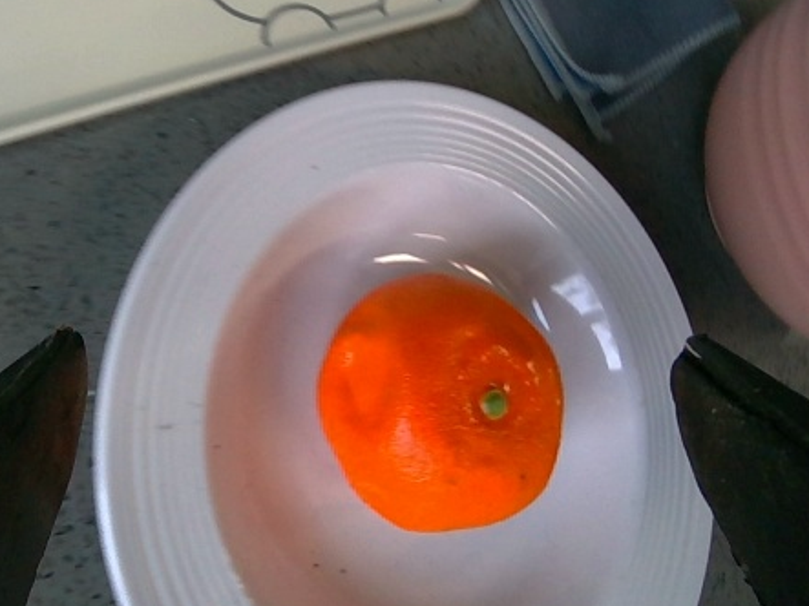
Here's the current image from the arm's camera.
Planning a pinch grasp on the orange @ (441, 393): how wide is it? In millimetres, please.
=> approx. 70 mm
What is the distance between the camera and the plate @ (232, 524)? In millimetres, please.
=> approx. 199 mm
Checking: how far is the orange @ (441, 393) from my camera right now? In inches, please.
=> approx. 7.8 in
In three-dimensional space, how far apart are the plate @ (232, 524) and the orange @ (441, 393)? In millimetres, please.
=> approx. 68 mm
